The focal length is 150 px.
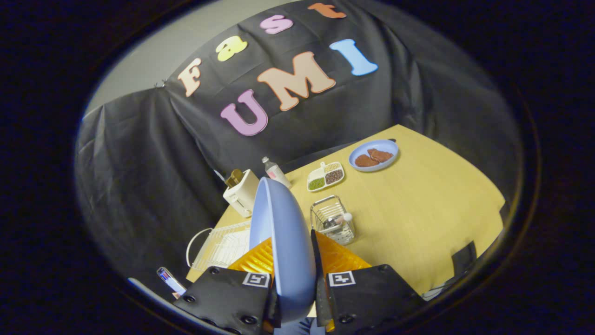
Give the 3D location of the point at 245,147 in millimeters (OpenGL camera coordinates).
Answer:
(-389, 209, -993)

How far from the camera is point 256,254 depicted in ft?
0.296

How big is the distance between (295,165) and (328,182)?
516 mm

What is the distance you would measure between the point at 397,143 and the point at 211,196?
122.6 centimetres

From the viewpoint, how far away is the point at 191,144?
3.031 ft

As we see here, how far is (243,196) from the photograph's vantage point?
59.7 centimetres

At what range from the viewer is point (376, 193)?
1.393ft

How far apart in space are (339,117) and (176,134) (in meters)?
1.149

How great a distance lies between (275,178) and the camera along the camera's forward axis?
2.196ft

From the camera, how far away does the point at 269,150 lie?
1.002 metres

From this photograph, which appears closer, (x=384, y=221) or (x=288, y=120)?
(x=384, y=221)

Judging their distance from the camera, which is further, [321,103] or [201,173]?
[201,173]

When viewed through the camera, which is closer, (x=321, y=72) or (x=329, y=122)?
(x=321, y=72)

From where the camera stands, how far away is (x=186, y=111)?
79.6 cm

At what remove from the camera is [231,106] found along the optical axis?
809 mm

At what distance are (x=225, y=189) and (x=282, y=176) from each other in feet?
2.331

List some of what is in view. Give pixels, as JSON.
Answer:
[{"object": "plate", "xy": [283, 242]}]

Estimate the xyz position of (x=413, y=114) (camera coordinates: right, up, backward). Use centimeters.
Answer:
(65.7, 40.1, -65.2)
